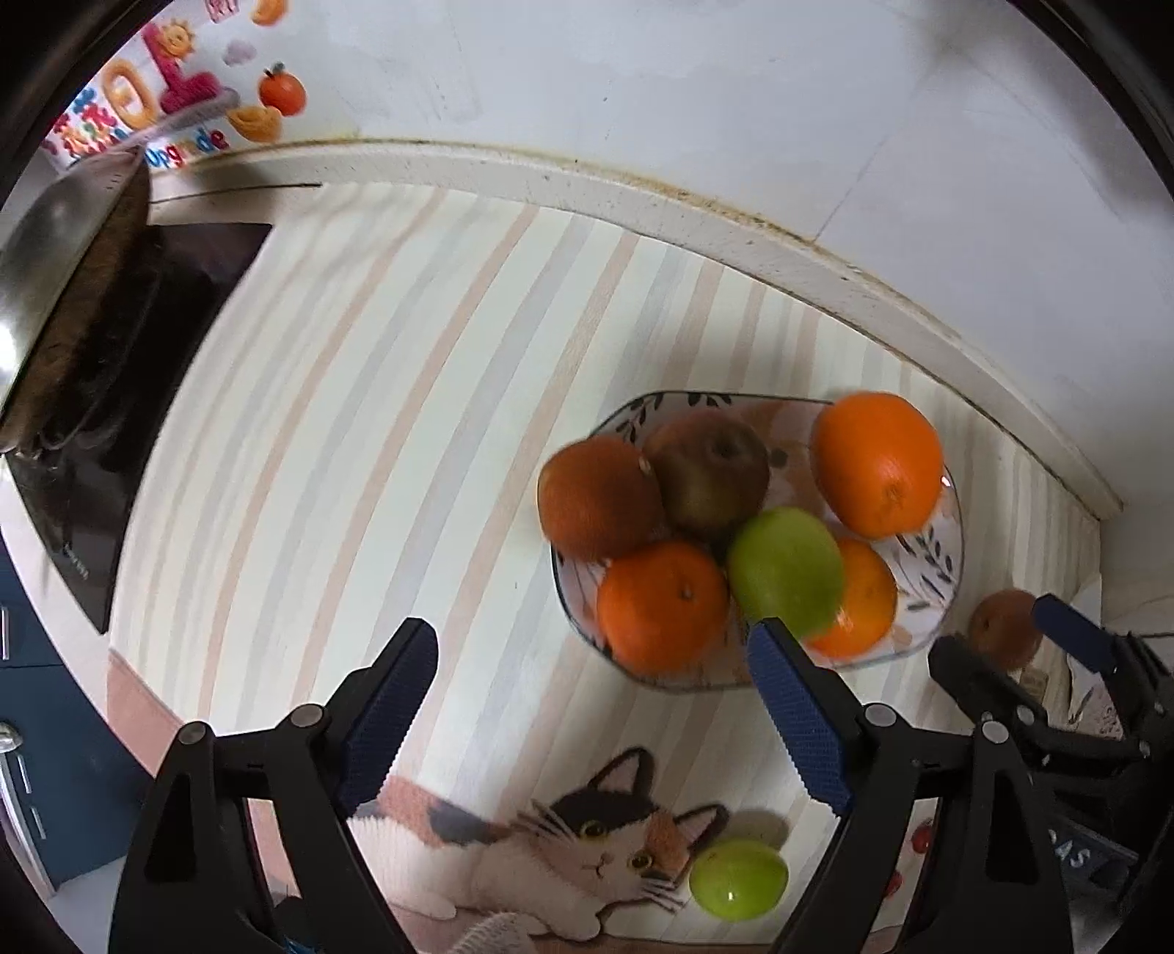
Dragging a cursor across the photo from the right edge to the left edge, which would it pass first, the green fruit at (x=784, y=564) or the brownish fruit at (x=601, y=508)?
the green fruit
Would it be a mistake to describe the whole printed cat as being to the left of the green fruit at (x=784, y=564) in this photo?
no
